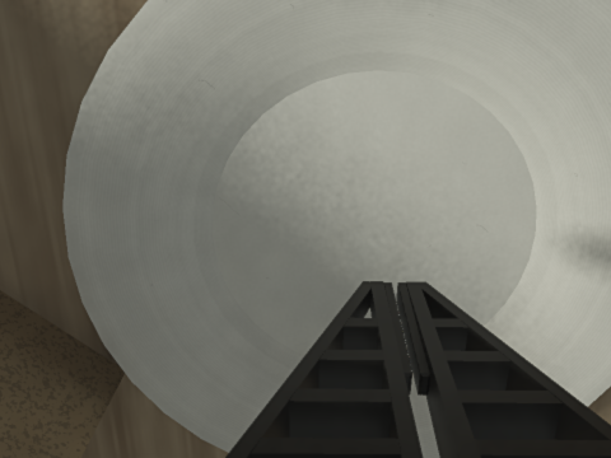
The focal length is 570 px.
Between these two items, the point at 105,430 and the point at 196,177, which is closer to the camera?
the point at 196,177

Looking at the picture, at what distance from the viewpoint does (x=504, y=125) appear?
0.133m

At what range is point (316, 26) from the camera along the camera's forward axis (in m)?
0.121

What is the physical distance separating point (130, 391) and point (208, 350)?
3.7 centimetres

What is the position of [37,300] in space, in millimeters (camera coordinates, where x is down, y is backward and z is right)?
(20, -163, -75)

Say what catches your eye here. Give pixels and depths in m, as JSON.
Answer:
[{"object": "plate", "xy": [374, 177], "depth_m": 0.140}]

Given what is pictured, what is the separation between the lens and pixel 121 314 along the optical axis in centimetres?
14.7

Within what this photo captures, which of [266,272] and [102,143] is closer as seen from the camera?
[102,143]

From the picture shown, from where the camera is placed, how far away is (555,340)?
0.149 metres

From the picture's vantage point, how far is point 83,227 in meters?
0.136

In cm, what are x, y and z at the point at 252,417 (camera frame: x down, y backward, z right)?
(5.3, -16.1, -1.5)

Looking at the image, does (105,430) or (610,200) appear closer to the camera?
(610,200)

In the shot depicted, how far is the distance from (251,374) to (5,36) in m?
0.104

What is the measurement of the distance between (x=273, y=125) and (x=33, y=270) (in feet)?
0.260

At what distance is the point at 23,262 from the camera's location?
0.518 ft

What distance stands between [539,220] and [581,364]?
4.1 cm

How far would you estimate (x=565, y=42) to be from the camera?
118mm

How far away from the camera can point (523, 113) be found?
0.130 meters
